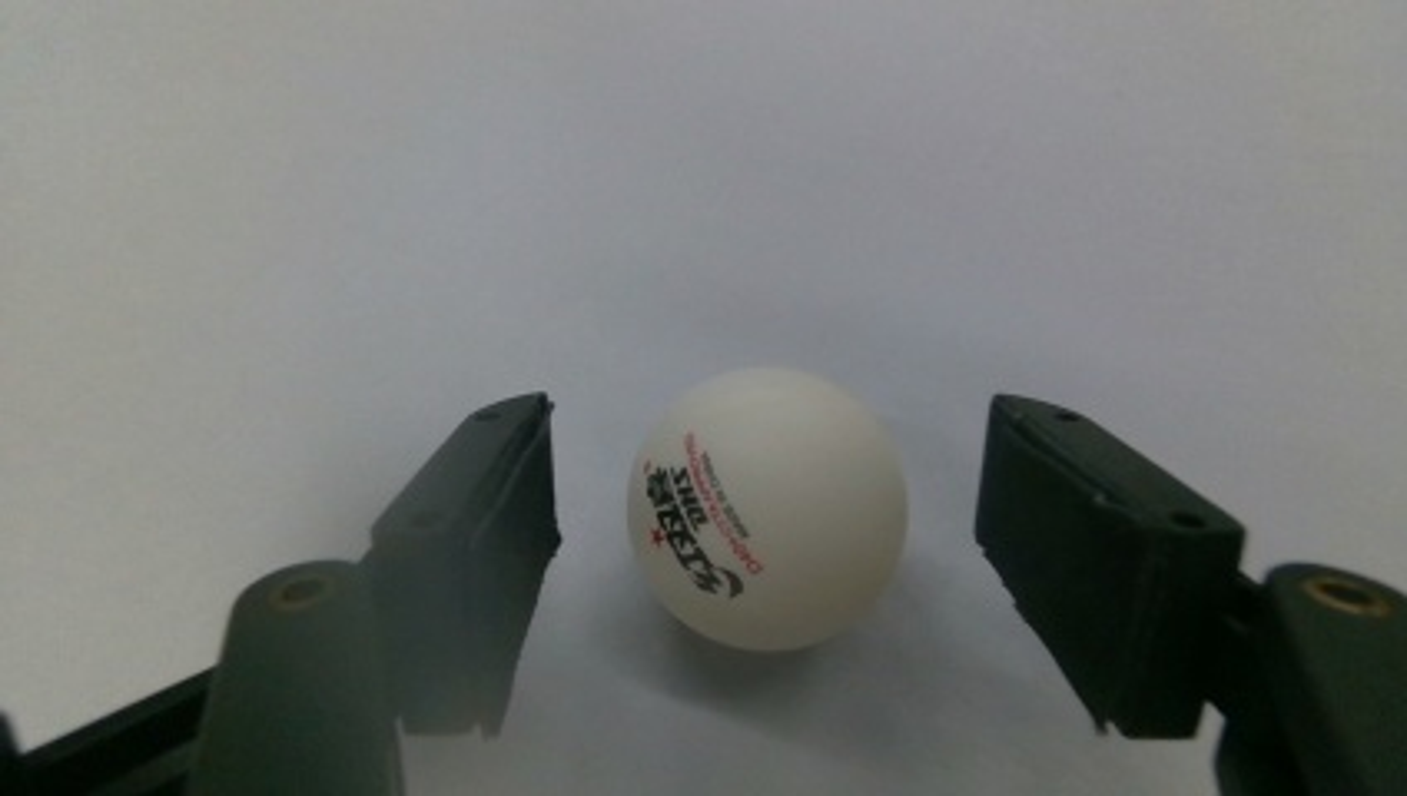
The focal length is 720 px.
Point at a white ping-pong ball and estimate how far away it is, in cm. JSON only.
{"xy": [764, 505], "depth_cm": 9.0}
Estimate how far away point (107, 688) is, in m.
0.109
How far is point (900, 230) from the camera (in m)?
0.170
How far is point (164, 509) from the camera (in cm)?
12.6
